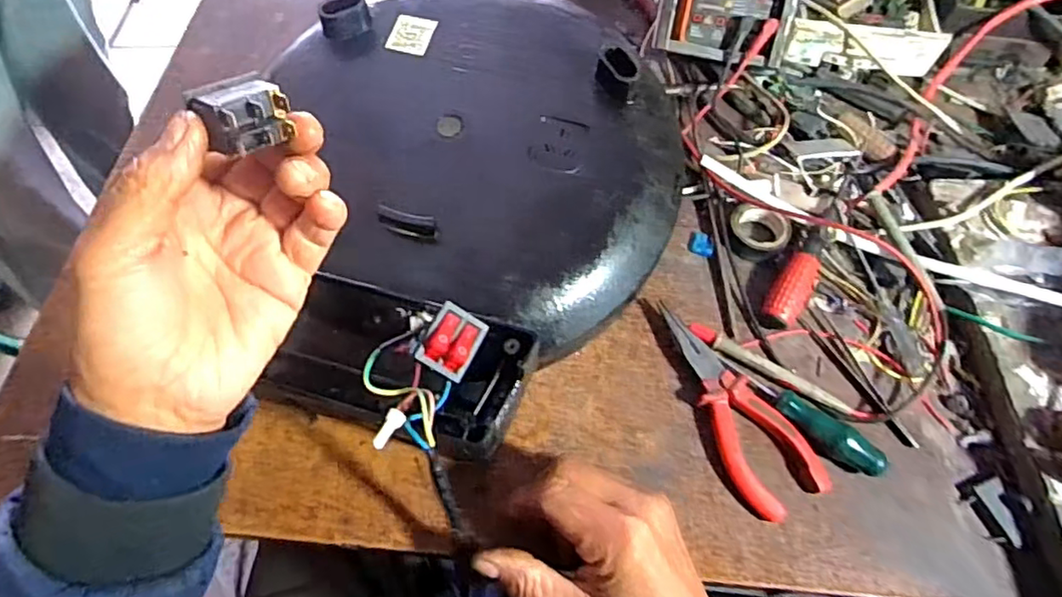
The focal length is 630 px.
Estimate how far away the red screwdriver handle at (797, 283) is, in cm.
44.3
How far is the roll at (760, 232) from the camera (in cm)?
46.6
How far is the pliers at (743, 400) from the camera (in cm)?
40.5
